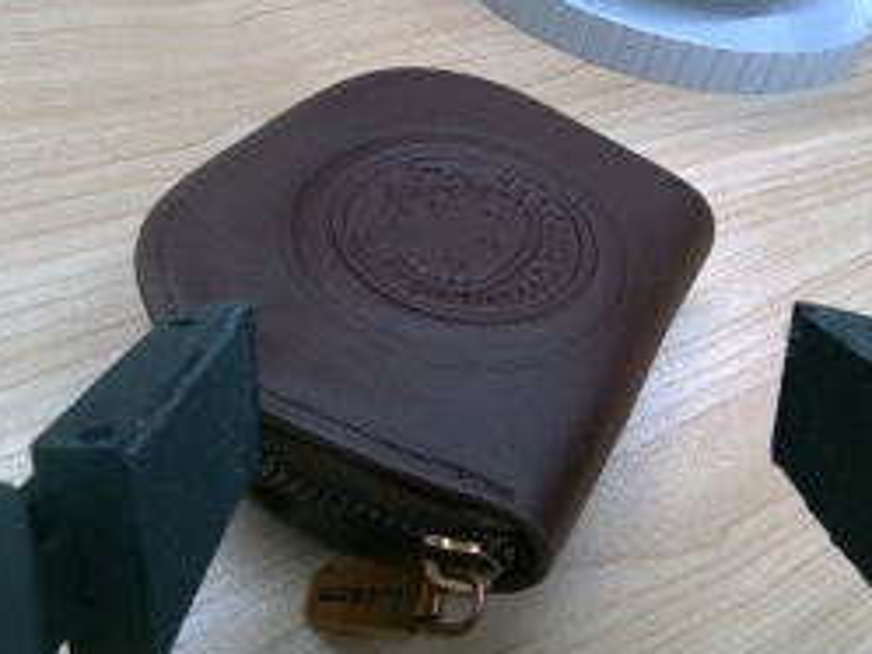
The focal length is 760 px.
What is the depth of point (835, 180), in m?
0.222
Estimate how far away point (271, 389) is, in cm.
11.0
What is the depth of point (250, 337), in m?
0.089
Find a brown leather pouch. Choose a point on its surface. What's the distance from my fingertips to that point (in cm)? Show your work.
Where the fingertips would meet: at (510, 355), depth ≈ 11.4 cm
Brown leather pouch: at (464, 250), depth ≈ 13.6 cm
Forward = object depth − fingertip depth = 13.6 − 11.4 = 2.2 cm
Right of the fingertips ≈ -0.6 cm
Down from the fingertips ≈ -1.7 cm
Straight-line distance = √(forward² + right² + down²) = √(2.2² + (-0.6)² + (-1.7)²) = 2.8 cm
